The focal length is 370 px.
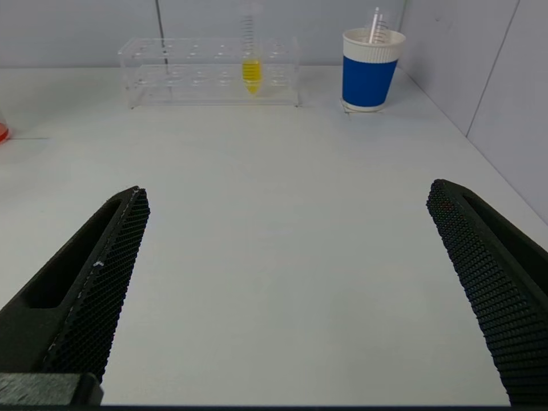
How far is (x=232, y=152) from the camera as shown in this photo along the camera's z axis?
0.419 meters

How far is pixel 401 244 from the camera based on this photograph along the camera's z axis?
30.9 cm

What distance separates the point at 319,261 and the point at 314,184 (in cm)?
10.5

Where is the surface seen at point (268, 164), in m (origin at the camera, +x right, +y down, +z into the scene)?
(-0.006, -0.044, 0.401)

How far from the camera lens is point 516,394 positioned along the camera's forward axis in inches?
3.29

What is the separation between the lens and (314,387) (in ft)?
0.698

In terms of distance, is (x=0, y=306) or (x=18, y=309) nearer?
(x=18, y=309)

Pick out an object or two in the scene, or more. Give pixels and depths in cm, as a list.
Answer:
- rack (212, 72): 51.4 cm

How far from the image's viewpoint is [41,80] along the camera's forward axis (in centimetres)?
59.2

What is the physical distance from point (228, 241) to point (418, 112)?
0.349 m

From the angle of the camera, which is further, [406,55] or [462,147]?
[406,55]

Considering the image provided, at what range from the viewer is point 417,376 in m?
0.220

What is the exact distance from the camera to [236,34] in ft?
2.079

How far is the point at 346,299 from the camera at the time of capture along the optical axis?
0.863 ft

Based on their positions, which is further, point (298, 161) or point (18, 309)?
point (298, 161)

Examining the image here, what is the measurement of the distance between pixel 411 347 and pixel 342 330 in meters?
0.043

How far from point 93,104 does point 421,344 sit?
1.658 ft

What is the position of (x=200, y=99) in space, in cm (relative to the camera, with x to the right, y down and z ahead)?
(-10.4, -14.9, 52.3)
